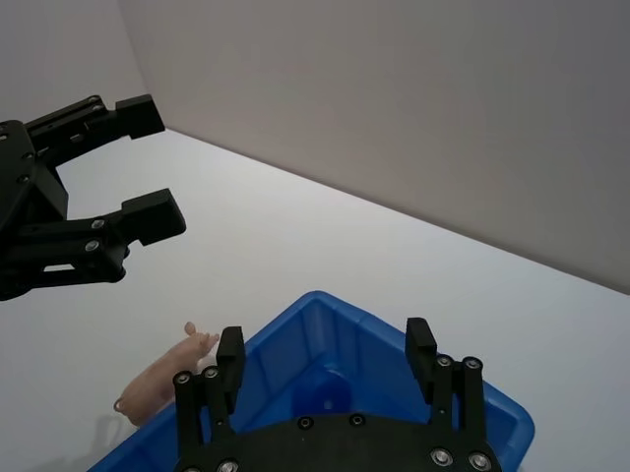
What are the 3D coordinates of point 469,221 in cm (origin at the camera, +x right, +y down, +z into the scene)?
(18.8, -1.8, 46.7)

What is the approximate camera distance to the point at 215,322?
406mm

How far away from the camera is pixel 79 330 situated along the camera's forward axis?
16.22 inches

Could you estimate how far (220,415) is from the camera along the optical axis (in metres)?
0.133

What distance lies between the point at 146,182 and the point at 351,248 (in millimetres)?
404

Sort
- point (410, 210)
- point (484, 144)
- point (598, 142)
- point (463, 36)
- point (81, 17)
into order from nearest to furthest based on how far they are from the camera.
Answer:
1. point (598, 142)
2. point (463, 36)
3. point (484, 144)
4. point (410, 210)
5. point (81, 17)

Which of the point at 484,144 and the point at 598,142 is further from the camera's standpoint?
the point at 484,144

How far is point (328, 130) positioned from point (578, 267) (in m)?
0.348

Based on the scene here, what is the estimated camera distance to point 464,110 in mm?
404

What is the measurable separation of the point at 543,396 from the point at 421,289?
14.5 cm

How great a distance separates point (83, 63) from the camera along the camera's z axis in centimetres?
75.5

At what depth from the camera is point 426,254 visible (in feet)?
1.483

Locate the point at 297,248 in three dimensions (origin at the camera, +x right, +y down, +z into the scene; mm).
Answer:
(-19, 15, 488)

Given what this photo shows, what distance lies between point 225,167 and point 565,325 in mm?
545

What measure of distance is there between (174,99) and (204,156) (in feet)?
0.588

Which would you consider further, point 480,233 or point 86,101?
point 480,233

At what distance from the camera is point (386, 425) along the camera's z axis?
11.1 cm

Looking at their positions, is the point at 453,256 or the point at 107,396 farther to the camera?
the point at 453,256

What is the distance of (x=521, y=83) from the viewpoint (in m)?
0.355

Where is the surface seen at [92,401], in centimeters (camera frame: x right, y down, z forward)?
(-19.8, 14.8, 34.3)

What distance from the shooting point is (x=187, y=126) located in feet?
2.703

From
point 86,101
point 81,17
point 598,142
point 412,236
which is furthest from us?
point 81,17

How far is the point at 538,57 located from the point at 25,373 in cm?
56.1
